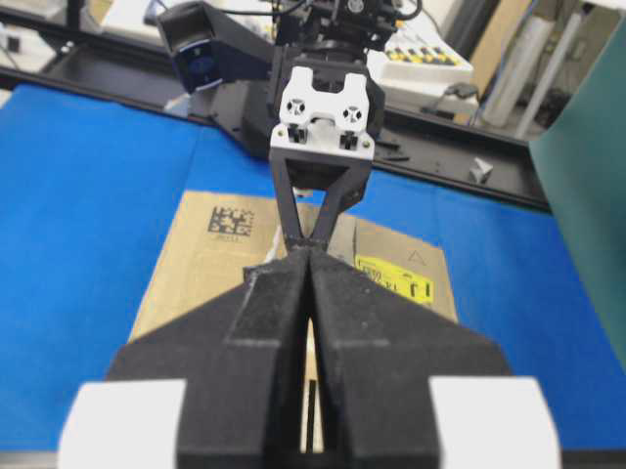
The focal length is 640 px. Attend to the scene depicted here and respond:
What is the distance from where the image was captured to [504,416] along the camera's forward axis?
8.0 cm

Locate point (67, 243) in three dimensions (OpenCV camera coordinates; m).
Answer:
(-0.216, 0.000, 0.566)

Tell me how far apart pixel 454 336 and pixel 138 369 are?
0.154ft

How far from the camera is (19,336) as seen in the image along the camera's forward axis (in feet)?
1.558

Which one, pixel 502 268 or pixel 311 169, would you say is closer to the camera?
pixel 311 169

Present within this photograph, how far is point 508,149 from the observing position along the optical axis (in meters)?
0.952

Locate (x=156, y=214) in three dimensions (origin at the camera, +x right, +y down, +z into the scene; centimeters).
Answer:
(-15.2, -2.9, 63.0)

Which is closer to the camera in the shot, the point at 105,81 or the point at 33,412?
the point at 33,412

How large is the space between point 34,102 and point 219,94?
22.6cm

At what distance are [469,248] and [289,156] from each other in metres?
0.403

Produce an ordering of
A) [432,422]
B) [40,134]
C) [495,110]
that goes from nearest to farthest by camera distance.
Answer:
1. [432,422]
2. [40,134]
3. [495,110]

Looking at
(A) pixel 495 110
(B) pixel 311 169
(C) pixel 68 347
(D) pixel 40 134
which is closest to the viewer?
(B) pixel 311 169

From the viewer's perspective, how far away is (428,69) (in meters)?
1.200

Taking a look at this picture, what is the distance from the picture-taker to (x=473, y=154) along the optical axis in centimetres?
92.2

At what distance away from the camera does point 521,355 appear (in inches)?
23.76

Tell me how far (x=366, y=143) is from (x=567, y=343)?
374 millimetres

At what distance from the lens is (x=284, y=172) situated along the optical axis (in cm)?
37.8

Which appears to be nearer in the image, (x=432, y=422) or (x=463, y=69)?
(x=432, y=422)

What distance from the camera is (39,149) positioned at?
0.667 m

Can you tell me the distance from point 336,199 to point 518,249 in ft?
1.426

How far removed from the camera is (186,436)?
7.8cm

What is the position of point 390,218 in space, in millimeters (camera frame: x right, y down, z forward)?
(94, -29, 734)

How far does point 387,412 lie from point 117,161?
65.1 cm
